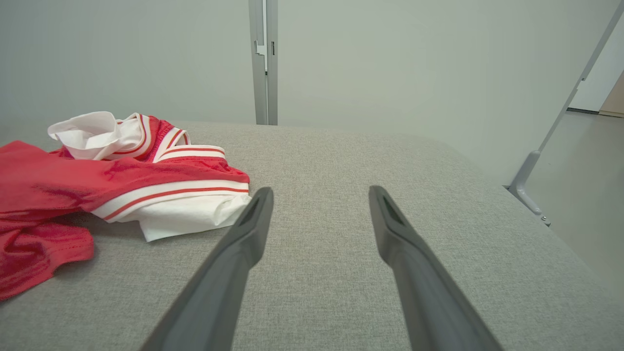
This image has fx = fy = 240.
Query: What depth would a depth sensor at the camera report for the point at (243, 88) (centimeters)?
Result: Approximately 70.0 cm.
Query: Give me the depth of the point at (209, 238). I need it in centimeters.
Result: Roughly 23.0 cm.
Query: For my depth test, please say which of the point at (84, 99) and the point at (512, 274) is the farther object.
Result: The point at (84, 99) is the more distant one.
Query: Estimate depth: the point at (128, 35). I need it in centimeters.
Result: Roughly 59.4 cm from the viewpoint.
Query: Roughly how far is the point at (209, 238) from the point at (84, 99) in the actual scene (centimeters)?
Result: About 77.6 cm apart.
